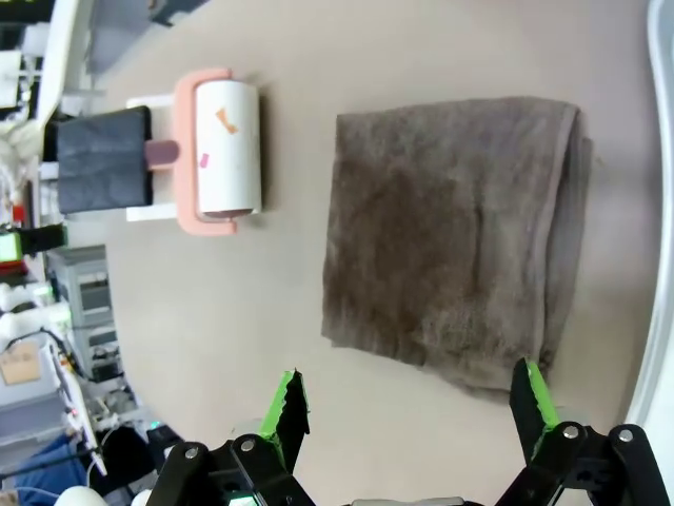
How far is the surface at (577,364) away from the surface at (268,345)? roughly 253 mm
Quick one: depth of the surface at (577,364)? roughly 174 mm
hey which is further back, the surface at (594,215) or the surface at (6,341) the surface at (6,341)
